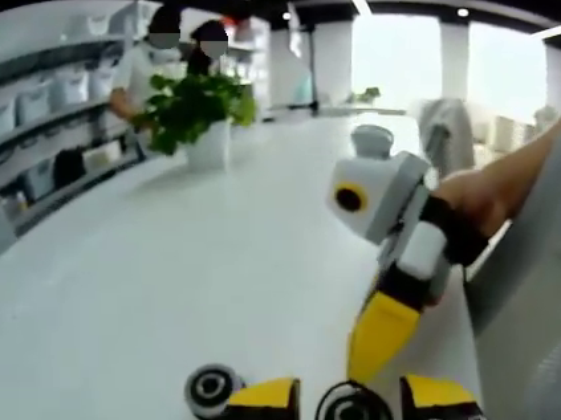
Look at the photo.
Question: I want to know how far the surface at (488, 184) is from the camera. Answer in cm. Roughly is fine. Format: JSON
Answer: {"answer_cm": 19}

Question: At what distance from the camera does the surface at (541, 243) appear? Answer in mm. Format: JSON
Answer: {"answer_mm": 150}

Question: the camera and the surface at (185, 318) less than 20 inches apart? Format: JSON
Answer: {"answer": true}

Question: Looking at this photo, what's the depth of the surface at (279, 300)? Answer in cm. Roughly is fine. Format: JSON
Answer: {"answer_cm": 25}

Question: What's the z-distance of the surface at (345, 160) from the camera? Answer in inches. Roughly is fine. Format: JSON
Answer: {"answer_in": 8}

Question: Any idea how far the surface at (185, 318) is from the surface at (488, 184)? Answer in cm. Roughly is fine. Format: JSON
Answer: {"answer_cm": 30}

